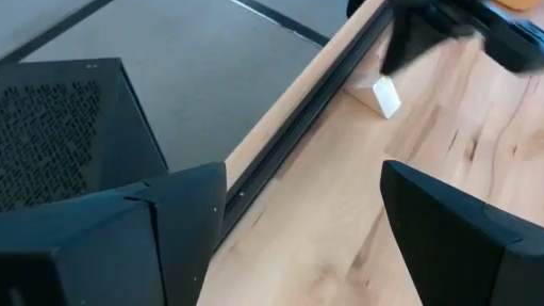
> Is the small pale block inside 0.1 meters of the manipulator's finger tips? (Y/N)
N
